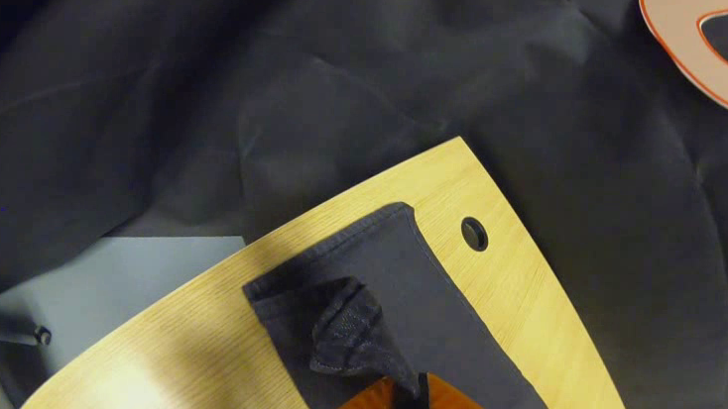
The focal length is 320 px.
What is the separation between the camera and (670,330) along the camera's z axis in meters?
0.33

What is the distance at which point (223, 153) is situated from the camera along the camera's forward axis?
74.1 cm

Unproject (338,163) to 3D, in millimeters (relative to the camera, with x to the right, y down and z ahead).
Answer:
(-62, -111, 755)

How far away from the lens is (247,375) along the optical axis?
22.0 centimetres

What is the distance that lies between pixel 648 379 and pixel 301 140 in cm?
104.9

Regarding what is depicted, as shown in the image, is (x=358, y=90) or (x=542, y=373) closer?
(x=542, y=373)

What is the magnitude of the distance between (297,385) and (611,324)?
0.65 m

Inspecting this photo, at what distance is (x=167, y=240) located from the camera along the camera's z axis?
0.92m

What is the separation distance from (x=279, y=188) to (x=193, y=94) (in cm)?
37.9

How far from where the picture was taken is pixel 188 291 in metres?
0.23

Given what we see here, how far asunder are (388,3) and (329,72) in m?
0.20

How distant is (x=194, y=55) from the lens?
440 mm

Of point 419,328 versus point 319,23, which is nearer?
point 419,328

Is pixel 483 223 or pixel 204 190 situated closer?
pixel 483 223

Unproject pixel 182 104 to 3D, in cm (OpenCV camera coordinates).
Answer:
(-37.2, -23.8, 54.2)

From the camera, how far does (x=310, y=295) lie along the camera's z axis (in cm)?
27.3

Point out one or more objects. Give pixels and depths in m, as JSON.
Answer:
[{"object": "light wooden table", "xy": [176, 372], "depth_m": 0.190}, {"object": "dark grey jeans", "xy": [414, 294], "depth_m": 0.348}]

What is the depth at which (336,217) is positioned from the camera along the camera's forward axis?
353 mm
